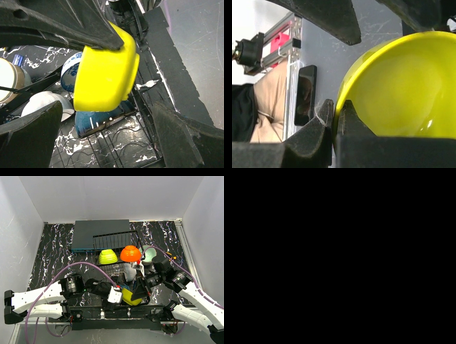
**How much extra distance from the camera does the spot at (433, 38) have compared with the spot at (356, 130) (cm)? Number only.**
3.9

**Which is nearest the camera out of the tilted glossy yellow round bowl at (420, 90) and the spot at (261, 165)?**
spot at (261, 165)

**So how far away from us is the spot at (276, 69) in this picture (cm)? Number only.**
87.2

